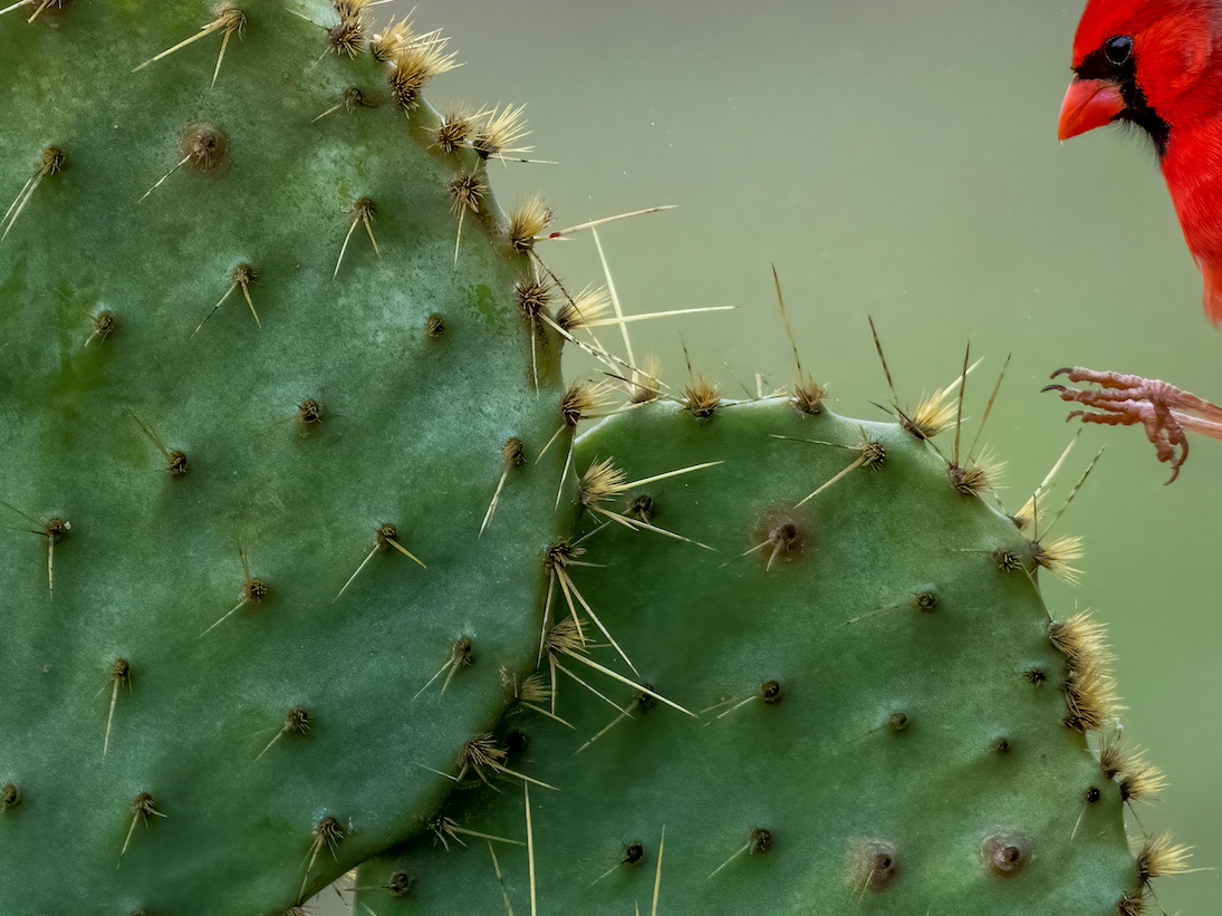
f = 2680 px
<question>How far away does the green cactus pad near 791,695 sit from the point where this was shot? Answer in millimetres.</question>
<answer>About 535 mm.</answer>
